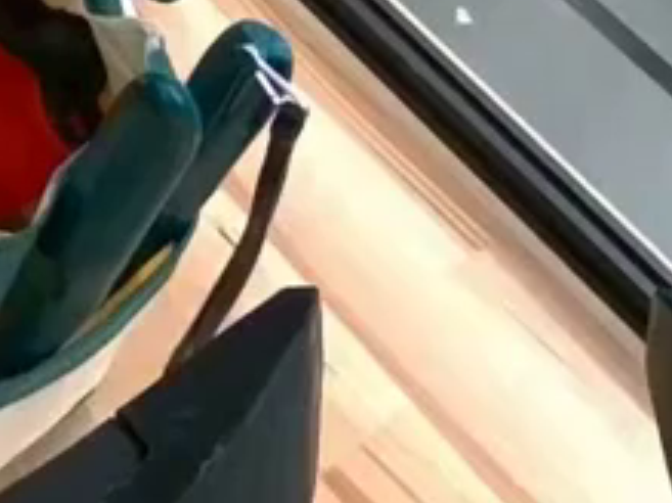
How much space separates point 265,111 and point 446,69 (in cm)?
24.0

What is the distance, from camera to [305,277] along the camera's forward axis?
365mm

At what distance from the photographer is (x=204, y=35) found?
1.372 ft

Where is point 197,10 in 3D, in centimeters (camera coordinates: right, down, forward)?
(-5.9, -10.4, 42.4)

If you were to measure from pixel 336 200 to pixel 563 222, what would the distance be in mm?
93

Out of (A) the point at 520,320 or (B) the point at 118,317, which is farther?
(A) the point at 520,320

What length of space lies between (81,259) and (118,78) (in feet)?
0.22

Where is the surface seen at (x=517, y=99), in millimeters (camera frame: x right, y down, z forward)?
(329, -275, 1767)

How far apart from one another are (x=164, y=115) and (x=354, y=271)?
0.21 meters

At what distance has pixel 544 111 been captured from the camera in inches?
69.83

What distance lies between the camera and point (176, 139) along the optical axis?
0.18 m

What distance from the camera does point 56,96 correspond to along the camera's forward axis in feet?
0.83

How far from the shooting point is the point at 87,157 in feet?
0.62

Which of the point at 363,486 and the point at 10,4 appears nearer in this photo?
the point at 10,4

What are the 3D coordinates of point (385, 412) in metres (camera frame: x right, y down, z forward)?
(0.017, 0.054, 0.345)

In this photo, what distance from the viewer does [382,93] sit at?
1.399 ft

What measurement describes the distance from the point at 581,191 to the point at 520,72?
4.786 ft

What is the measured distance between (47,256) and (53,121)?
6.6cm

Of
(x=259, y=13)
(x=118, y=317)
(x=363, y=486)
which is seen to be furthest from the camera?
(x=259, y=13)

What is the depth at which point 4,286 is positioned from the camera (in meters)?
0.20

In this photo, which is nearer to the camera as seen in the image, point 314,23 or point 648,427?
point 648,427

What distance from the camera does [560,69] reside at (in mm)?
1846

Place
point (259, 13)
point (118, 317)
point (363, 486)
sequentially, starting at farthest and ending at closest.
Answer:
point (259, 13) → point (363, 486) → point (118, 317)
